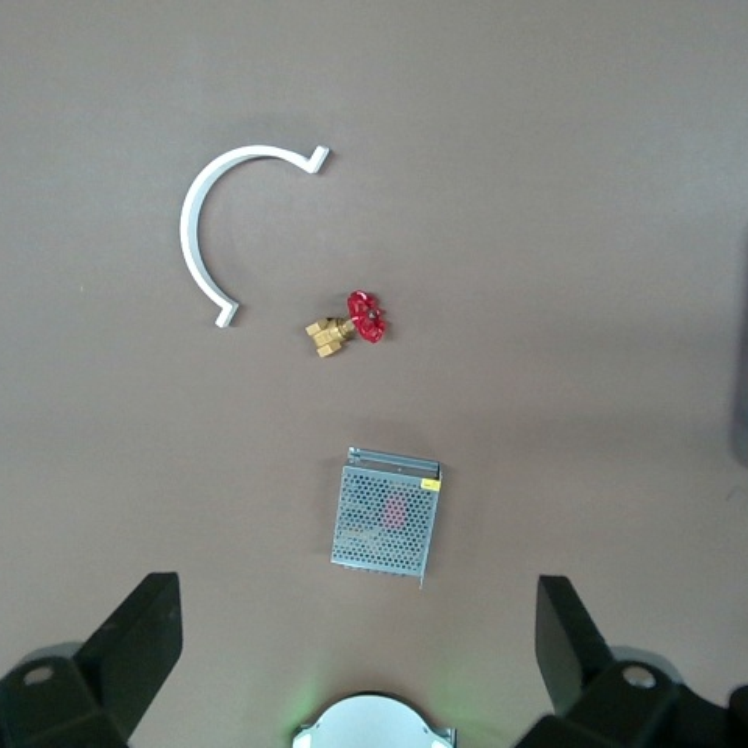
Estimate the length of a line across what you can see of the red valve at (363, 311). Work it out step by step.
Real span: about 5.1 cm
Endpoints: (354, 291), (378, 340)
Apparent span = sqrt((378 - 354)^2 + (340 - 291)^2) = 55 px
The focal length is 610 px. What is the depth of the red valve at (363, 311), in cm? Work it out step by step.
Distance from the camera = focal length * real span / apparent span = 610 * 5.1 / 55 = 56.6 cm
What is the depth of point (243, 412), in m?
0.638
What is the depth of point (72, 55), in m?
0.568
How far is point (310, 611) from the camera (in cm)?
68.7
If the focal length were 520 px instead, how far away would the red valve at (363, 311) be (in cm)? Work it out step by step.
Distance from the camera = focal length * real span / apparent span = 520 * 5.1 / 55 = 48.2 cm
